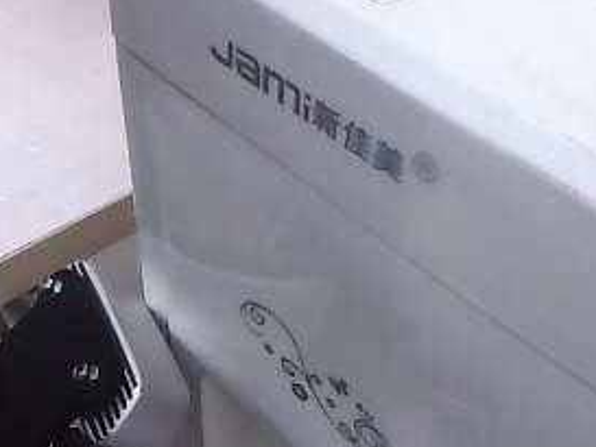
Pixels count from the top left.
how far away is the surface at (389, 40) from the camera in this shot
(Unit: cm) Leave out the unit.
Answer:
19.9
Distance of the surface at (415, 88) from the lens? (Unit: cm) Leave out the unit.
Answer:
19.3
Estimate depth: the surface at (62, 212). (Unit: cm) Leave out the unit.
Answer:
46.1
